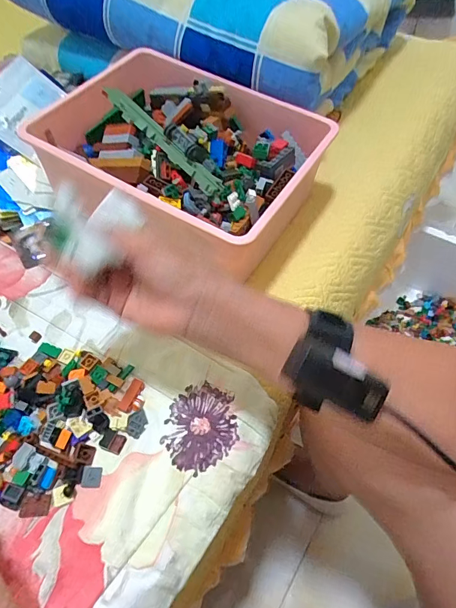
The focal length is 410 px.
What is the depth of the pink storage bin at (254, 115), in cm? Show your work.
Endpoints: (21, 124), (278, 239)
Physical span ~ 36.2 cm
Span in pixels = sqrt((278 - 21)**2 + (239 - 124)**2) = 282 px
Distance from the camera = focal length * physical span / span in pixels = 410 * 36.2 / 282 = 52.6 cm
